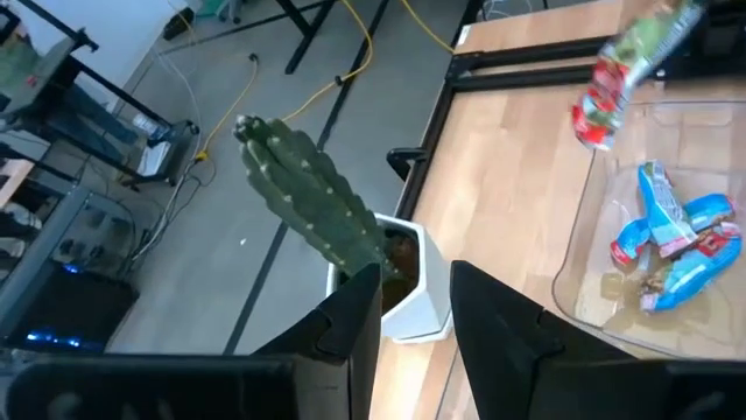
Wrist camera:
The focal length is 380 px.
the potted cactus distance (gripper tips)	9.7 inches
